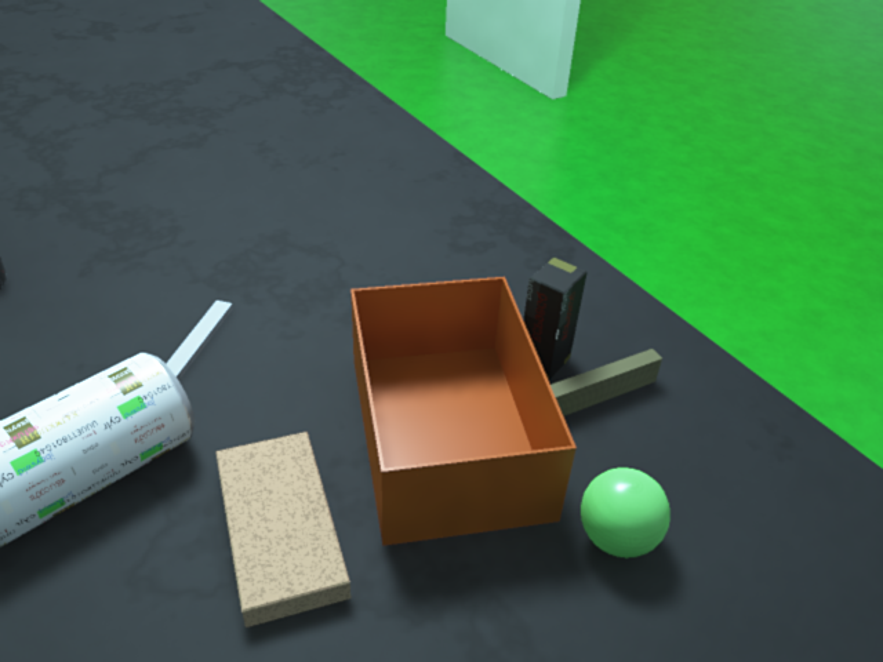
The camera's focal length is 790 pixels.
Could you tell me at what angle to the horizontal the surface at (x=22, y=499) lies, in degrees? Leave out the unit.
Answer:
72
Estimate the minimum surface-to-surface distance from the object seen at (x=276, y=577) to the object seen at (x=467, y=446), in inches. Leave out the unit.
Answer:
0.9
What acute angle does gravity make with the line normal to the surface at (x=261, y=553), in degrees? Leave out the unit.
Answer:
0
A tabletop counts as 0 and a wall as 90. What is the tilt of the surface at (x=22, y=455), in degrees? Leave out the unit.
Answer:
31
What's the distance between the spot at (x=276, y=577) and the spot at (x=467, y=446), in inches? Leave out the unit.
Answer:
5.2
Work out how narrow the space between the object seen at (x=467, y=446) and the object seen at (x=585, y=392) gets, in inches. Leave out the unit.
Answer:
0.4
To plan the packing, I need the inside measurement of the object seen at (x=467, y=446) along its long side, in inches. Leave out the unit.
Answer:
5.3
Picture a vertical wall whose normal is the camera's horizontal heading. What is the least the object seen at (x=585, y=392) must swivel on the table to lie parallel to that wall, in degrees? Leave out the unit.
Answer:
28
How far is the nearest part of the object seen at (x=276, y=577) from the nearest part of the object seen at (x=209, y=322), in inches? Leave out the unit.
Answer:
2.6
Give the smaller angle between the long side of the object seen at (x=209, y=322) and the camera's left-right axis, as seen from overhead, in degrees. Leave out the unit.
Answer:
75
